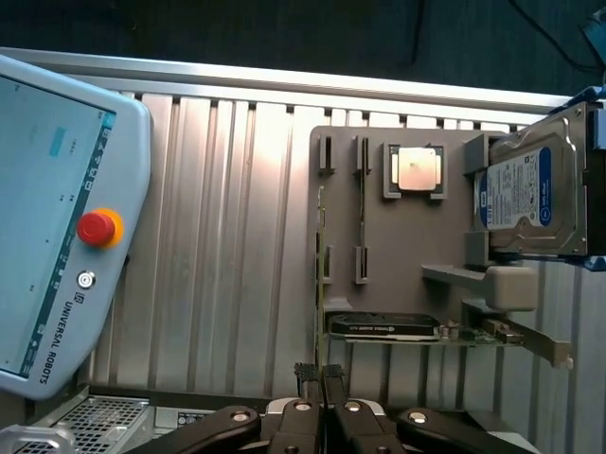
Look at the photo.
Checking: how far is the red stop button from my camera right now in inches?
12.7
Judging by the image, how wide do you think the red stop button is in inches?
1.2
